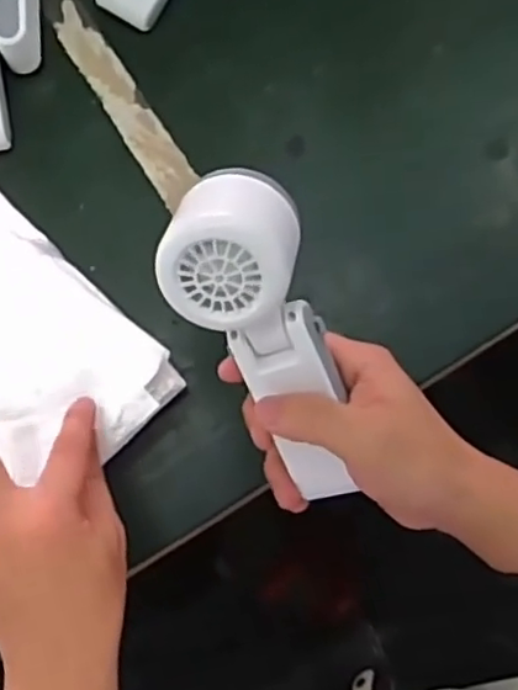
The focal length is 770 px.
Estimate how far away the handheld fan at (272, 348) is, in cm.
35.6
